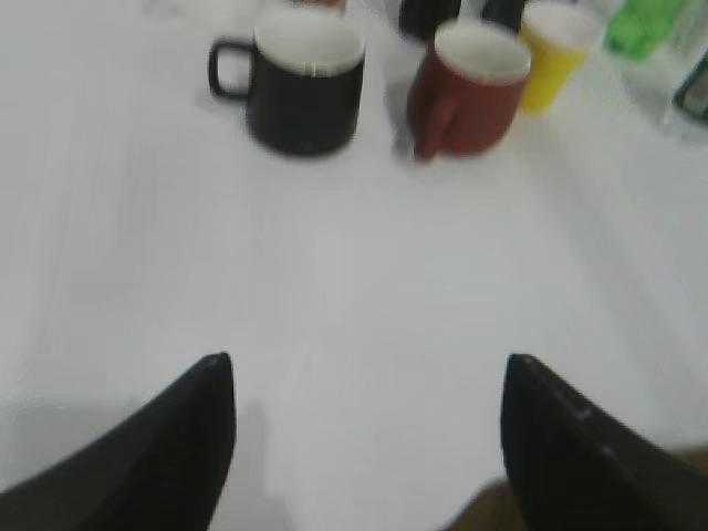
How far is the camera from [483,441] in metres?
0.309

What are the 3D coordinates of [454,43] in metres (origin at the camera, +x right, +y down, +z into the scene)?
(0.081, -0.164, 0.441)

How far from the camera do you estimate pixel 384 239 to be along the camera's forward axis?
390 millimetres

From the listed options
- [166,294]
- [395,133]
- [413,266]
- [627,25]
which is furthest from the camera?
[627,25]

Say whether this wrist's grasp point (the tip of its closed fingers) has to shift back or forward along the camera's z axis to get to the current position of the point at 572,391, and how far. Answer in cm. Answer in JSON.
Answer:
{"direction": "back", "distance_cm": 2.1}

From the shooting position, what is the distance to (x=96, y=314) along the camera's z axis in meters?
0.321

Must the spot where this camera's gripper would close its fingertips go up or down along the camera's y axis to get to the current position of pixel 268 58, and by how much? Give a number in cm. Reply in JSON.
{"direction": "up", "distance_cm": 16.2}

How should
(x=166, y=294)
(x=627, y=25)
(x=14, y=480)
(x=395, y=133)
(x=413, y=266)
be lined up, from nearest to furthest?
(x=14, y=480)
(x=166, y=294)
(x=413, y=266)
(x=395, y=133)
(x=627, y=25)

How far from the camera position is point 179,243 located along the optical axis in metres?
0.360

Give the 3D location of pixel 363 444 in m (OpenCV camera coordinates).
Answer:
(0.005, 0.108, 0.298)

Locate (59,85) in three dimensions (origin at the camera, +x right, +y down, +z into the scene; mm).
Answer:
(-235, -128, 437)

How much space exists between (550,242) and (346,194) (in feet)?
0.518

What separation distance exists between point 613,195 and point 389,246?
0.208 m

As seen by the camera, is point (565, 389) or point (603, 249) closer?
point (565, 389)

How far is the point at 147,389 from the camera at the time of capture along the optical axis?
299mm

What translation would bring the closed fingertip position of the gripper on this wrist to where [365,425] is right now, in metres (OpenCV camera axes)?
(0.004, 0.064, 0.185)

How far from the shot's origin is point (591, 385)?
342 mm

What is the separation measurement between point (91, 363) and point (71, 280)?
5.9cm

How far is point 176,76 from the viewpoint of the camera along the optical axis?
46.7 centimetres

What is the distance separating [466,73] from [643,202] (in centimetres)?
19.3

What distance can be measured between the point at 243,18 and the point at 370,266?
1.003 ft

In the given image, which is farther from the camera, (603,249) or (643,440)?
(603,249)

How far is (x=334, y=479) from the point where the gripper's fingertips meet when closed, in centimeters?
18.7

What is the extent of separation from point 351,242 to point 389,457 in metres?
0.147

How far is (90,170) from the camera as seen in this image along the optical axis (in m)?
0.387

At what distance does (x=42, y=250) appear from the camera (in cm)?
34.2

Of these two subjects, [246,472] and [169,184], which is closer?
[246,472]
